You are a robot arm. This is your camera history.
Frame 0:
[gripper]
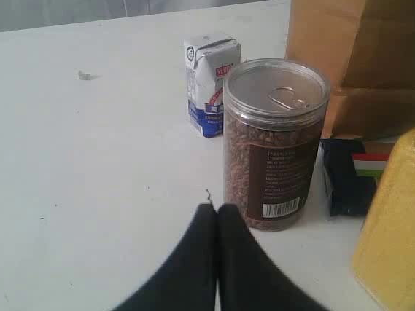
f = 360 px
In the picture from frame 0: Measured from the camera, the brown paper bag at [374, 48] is 0.30 metres away.
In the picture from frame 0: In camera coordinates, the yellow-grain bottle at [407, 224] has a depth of 0.21 metres.
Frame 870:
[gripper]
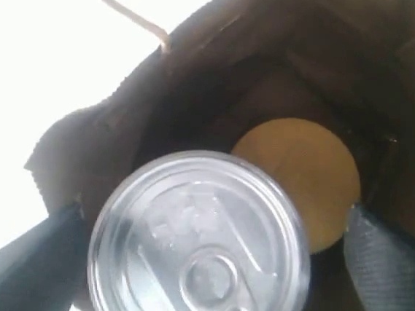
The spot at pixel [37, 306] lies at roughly 0.09 metres from the camera.
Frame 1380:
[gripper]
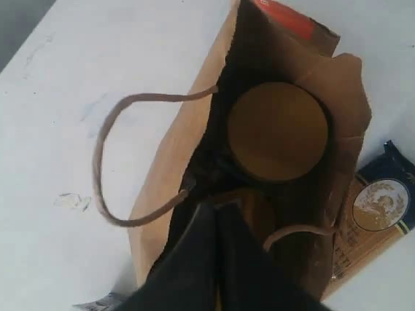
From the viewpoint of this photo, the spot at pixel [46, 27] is 0.59 metres away.
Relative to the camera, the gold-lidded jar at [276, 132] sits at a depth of 0.33 metres.
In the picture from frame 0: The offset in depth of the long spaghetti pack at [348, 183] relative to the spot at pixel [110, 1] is -0.42 metres.
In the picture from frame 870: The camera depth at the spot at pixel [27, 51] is 0.43 metres.
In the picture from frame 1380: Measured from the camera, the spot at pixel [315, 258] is 0.27 metres away.
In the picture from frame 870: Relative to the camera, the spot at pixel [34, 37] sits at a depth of 0.44 metres.
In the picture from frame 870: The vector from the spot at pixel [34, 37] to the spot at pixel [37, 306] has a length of 0.42 metres.
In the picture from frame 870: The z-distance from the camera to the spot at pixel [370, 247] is 0.10 metres.
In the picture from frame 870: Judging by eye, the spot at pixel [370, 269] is 0.10 metres from the camera.
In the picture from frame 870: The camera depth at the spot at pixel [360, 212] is 0.11 metres.
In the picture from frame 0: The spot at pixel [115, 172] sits 0.36 metres from the camera.
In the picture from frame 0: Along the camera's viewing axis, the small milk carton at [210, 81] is 0.35 metres out.
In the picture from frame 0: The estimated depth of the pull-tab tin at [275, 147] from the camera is 0.24 metres.
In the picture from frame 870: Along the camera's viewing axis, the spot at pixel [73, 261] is 0.11 metres out.
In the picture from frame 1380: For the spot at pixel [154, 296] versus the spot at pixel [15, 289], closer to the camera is the spot at pixel [154, 296].
